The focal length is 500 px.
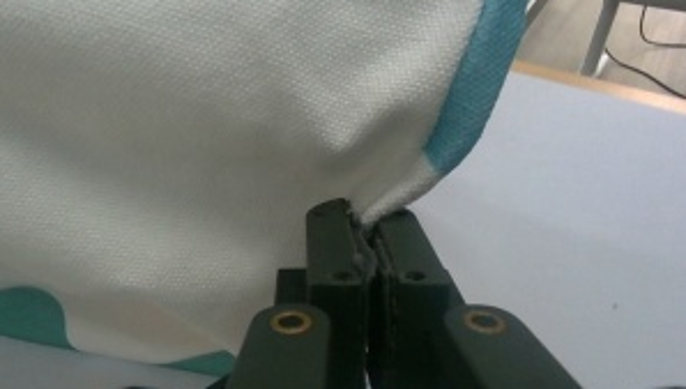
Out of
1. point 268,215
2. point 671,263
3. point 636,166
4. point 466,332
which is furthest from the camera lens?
point 636,166

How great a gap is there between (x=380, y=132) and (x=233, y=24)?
3.4 cm

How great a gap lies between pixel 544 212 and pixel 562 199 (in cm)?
1.8

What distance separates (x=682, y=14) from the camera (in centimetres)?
205.2

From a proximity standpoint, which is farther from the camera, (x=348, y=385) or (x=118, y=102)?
(x=118, y=102)

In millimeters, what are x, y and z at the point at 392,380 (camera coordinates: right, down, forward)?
(8, 31, 83)

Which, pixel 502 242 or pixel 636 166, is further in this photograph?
pixel 636 166

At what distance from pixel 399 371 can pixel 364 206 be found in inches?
1.69

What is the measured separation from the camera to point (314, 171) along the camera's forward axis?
0.109 meters

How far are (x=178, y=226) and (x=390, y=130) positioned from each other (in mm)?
62

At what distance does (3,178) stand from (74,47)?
0.044 metres

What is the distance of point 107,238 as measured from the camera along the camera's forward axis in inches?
4.87

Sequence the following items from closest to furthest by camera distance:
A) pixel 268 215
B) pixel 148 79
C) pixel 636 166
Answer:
1. pixel 148 79
2. pixel 268 215
3. pixel 636 166

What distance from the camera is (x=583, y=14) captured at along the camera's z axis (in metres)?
2.056

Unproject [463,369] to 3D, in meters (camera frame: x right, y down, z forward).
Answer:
(0.015, 0.022, 0.064)

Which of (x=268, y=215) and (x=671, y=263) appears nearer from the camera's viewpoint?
(x=268, y=215)

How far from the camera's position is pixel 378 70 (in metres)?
0.094

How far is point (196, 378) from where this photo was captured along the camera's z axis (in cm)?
21.3

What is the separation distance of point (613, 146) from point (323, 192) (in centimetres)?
29.1

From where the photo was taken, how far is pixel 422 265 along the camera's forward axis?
0.086 meters

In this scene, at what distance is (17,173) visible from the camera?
11.4cm

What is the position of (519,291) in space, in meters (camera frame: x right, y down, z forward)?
(0.087, 0.048, 0.251)

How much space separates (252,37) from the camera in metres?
0.092
